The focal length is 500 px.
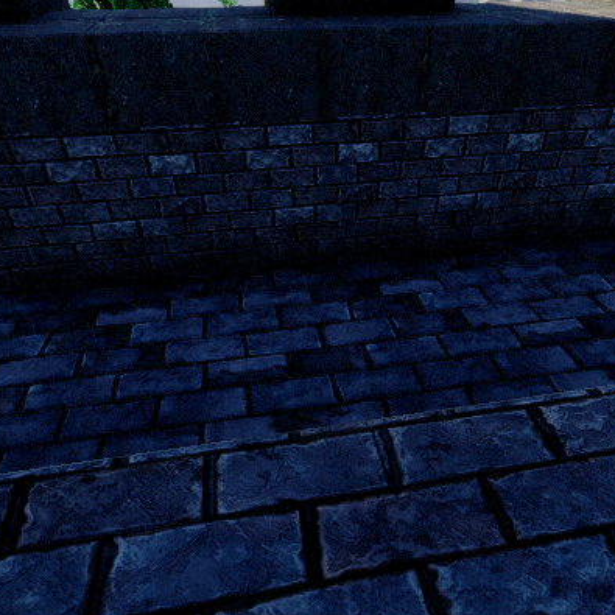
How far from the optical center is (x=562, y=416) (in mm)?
1405

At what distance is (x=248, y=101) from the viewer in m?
3.46

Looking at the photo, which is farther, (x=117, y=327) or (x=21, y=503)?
(x=117, y=327)

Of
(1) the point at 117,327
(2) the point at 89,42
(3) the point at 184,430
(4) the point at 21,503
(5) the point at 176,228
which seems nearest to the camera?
(4) the point at 21,503

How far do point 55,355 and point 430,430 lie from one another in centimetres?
282

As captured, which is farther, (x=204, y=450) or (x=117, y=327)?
(x=117, y=327)

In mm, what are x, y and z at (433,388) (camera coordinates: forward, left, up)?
(2991, -783, -506)

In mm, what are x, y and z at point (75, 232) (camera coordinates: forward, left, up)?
(3796, 1672, 524)

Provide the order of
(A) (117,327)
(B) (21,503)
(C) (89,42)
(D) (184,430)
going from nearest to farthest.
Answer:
(B) (21,503) < (D) (184,430) < (C) (89,42) < (A) (117,327)

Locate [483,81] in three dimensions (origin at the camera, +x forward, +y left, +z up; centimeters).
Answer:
(358, -125, 157)

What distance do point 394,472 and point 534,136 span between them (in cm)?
347

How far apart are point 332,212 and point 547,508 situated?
10.2ft

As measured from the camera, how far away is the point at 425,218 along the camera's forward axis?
4.12 metres

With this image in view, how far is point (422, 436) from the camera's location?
1368 mm

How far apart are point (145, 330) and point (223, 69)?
1789mm

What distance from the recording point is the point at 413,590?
3.34 ft

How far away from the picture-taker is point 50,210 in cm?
369

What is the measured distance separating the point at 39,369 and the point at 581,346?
355cm

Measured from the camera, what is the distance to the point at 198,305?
12.4ft

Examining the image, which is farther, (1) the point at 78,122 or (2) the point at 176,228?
(2) the point at 176,228

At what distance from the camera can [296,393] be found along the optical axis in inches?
118

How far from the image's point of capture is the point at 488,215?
13.7 feet

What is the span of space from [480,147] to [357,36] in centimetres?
124
